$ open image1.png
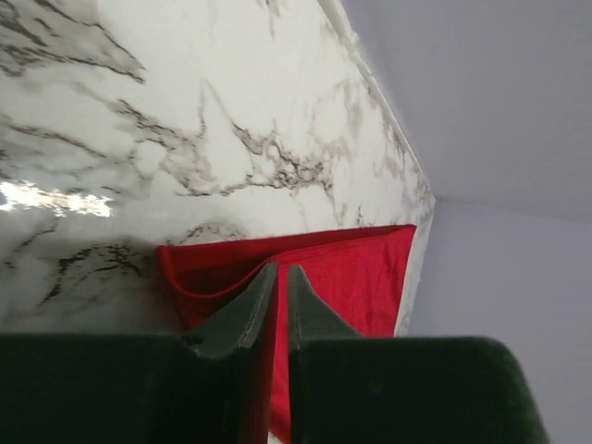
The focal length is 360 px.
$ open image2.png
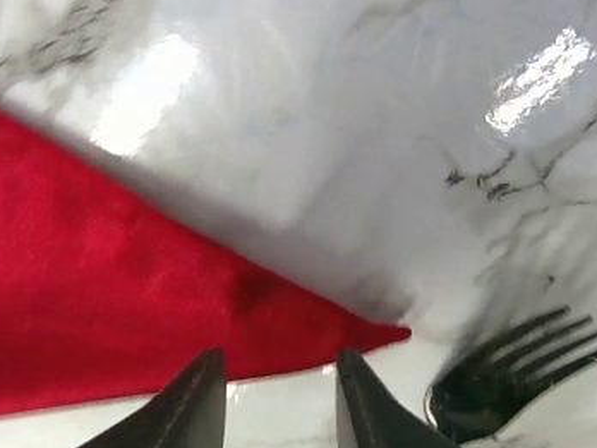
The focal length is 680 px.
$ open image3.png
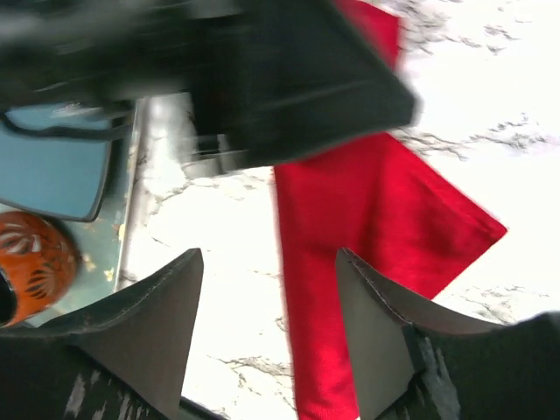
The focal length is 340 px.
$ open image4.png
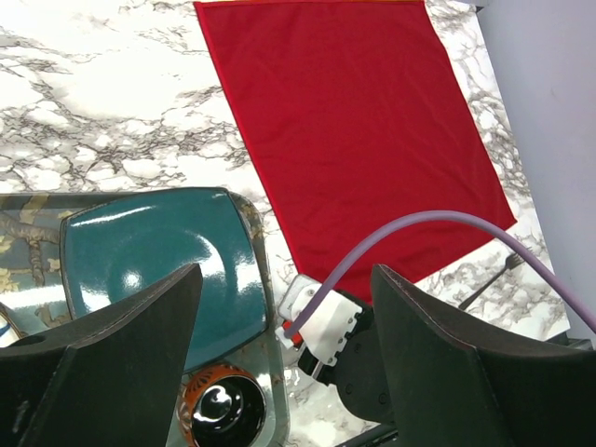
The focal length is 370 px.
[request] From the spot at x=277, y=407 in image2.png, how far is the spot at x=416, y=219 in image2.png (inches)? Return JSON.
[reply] {"result_in": 2.6}
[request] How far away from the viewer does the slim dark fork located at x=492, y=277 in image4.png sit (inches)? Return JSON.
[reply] {"result_in": 24.9}
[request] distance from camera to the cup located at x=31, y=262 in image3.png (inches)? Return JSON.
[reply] {"result_in": 9.6}
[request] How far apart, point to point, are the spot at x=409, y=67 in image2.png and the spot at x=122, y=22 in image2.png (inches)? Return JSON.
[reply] {"result_in": 2.4}
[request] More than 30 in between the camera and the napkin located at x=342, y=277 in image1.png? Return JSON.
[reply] {"result": false}
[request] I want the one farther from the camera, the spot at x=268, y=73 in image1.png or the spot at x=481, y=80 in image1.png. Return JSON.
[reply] {"result": "spot at x=481, y=80 in image1.png"}
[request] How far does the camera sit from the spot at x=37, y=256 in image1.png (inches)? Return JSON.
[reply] {"result_in": 3.2}
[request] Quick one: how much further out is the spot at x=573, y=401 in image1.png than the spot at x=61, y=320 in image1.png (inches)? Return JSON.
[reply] {"result_in": 20.4}
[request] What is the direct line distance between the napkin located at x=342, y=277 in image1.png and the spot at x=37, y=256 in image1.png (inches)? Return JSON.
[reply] {"result_in": 8.3}
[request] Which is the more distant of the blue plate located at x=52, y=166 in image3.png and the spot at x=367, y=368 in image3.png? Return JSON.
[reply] {"result": "blue plate located at x=52, y=166 in image3.png"}
